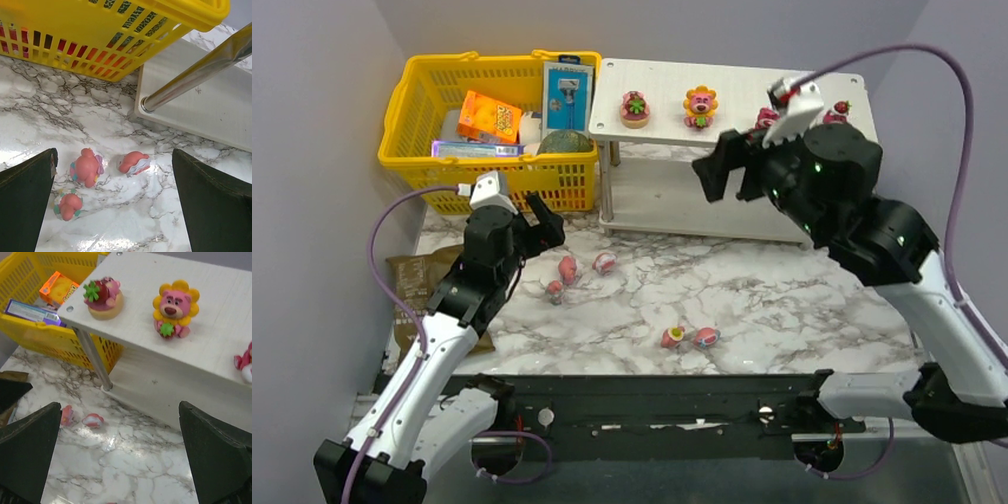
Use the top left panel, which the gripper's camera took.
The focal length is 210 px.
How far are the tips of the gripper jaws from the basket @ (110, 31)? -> Something like 0.171m.
